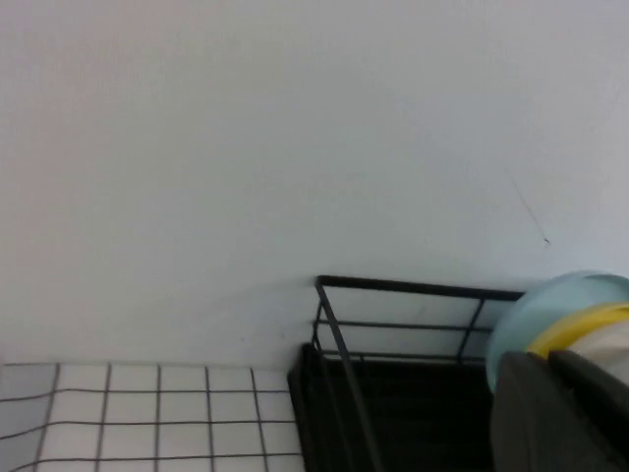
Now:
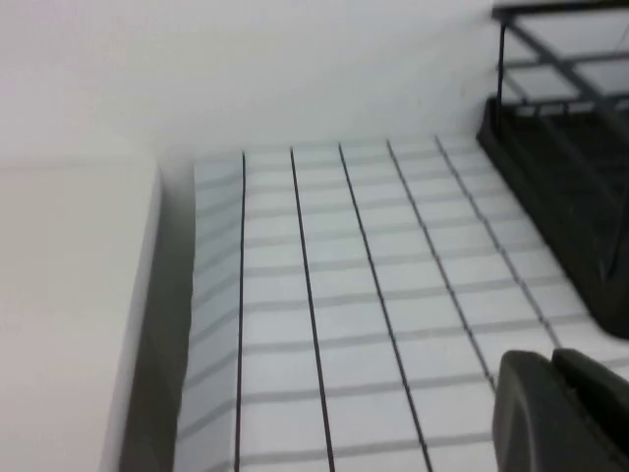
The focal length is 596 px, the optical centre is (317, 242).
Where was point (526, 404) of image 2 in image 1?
on the gripper
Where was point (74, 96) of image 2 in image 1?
out of view
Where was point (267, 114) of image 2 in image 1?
[90, 333]
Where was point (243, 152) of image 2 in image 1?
[57, 363]
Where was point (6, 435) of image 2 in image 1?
out of view
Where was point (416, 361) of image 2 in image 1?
out of view
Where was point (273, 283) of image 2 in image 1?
out of view
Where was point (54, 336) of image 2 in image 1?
out of view
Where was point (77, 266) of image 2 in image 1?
out of view
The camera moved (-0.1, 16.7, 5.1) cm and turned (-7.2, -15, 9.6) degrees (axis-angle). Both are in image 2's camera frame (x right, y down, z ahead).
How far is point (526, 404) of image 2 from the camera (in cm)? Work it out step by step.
Match in image 1: it moves with the camera, so can't triangulate
Estimated depth ≈ 9.5 cm
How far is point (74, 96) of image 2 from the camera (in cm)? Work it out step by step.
Match in image 1: out of view, so can't triangulate
Estimated depth ≈ 57.9 cm
